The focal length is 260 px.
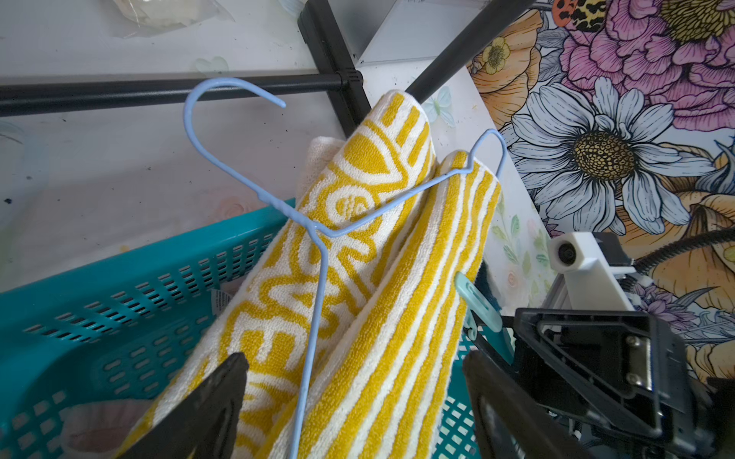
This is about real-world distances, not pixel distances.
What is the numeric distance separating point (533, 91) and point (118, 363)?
0.744m

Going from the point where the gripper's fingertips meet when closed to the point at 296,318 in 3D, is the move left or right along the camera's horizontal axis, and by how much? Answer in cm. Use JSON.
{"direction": "left", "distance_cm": 3.7}

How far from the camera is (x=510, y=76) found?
1.857 feet

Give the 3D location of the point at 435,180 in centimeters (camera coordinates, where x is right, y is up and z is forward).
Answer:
(6.1, 3.1, 20.5)

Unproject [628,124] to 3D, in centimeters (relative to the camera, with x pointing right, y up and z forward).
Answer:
(48.3, 16.4, 46.3)

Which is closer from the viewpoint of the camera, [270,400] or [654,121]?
[270,400]

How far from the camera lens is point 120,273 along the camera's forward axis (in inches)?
5.06

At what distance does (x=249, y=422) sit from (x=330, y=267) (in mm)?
85

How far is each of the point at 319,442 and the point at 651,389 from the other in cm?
17.7

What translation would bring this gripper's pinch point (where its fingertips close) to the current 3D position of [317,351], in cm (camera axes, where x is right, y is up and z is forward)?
(-2.4, -1.8, 5.1)

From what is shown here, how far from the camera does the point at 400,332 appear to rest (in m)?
0.147

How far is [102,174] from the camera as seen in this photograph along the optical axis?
0.217 m

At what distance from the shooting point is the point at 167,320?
0.210 meters

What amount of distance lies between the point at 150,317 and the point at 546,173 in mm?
723

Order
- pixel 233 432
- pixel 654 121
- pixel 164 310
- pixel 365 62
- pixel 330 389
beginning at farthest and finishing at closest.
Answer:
pixel 654 121
pixel 365 62
pixel 164 310
pixel 330 389
pixel 233 432

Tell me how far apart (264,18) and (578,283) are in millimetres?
451

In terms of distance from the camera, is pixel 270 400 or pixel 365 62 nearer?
pixel 270 400

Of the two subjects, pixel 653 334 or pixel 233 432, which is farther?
pixel 653 334

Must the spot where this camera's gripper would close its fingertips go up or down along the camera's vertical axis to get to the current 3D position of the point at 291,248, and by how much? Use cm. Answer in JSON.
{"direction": "up", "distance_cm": 3.6}

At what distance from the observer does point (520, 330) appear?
0.173 metres

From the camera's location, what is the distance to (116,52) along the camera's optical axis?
0.799 feet

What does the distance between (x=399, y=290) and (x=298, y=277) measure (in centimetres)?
6.1

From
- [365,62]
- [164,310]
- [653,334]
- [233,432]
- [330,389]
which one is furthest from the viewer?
[365,62]

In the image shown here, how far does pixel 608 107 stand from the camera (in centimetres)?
47.3

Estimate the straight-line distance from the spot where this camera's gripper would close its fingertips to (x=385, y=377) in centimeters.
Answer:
5.2

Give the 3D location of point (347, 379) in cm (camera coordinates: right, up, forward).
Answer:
(-0.6, -7.4, 13.0)

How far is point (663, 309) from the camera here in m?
0.528
